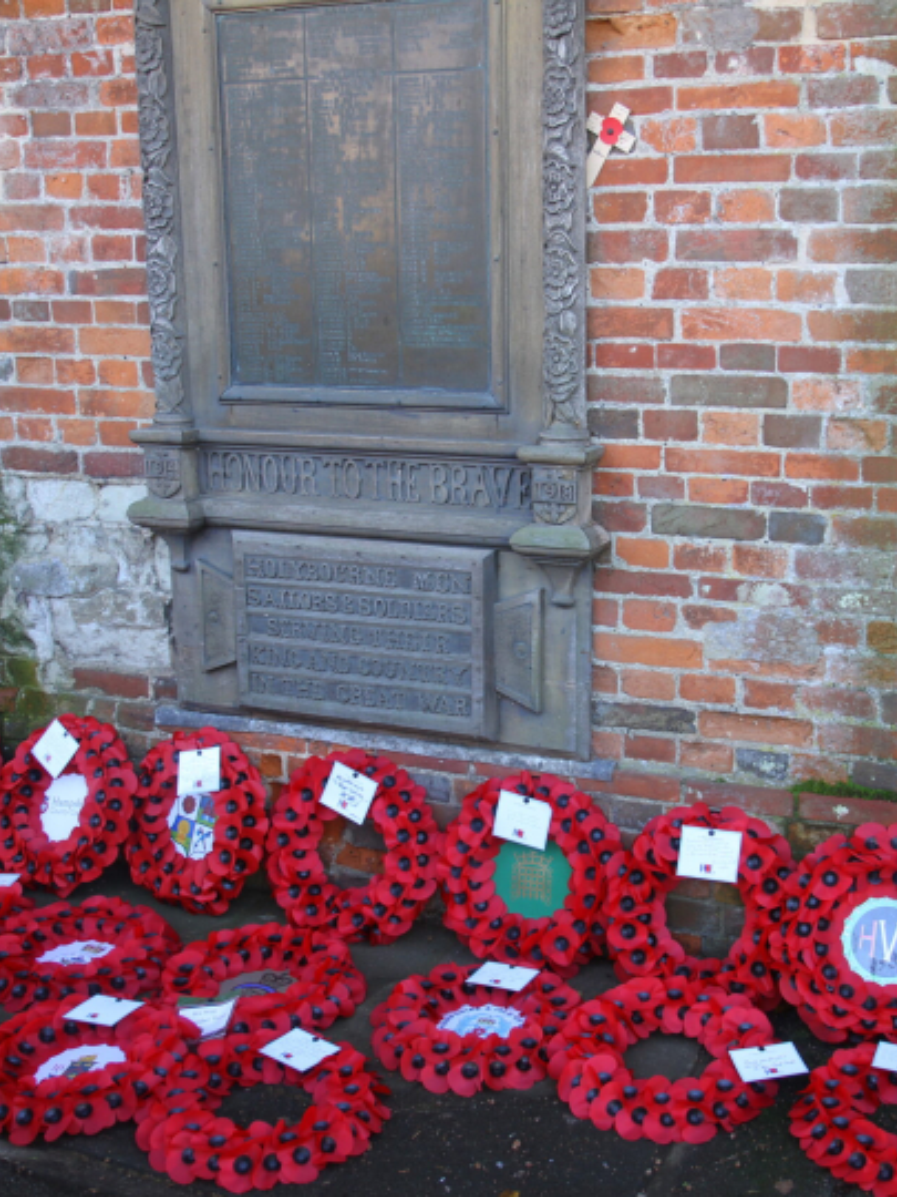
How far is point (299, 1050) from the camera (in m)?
3.061
